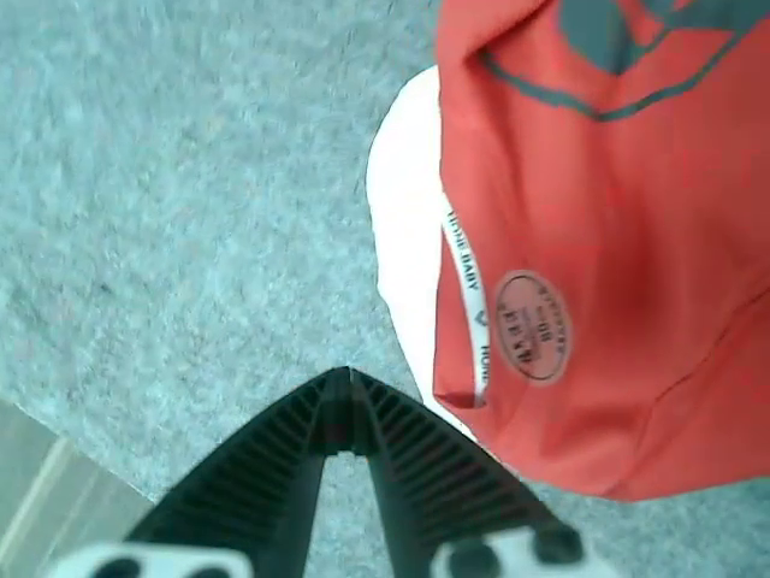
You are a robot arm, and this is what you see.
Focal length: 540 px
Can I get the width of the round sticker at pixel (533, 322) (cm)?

2.4 cm.

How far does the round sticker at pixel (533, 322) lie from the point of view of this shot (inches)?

6.6 in.

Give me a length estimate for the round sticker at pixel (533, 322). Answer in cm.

3.5 cm.

